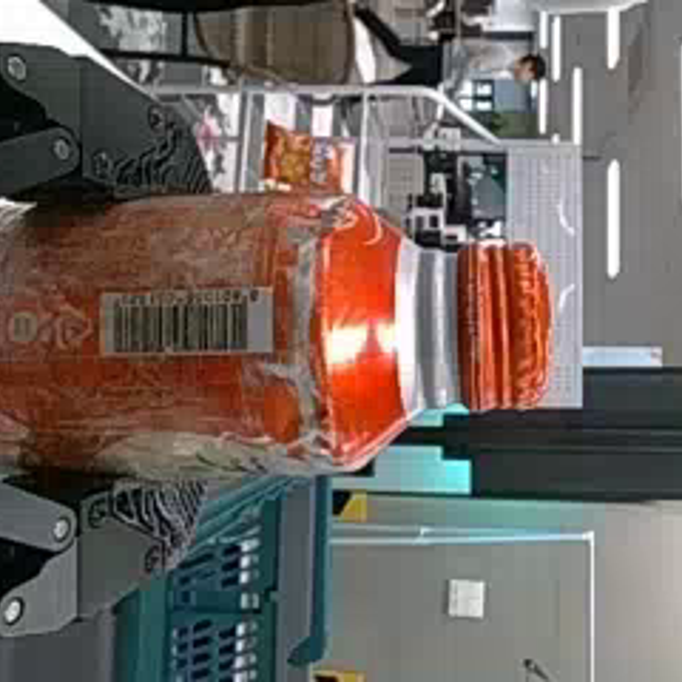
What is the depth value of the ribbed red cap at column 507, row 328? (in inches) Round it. 5 in
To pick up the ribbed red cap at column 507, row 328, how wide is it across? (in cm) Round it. 2 cm
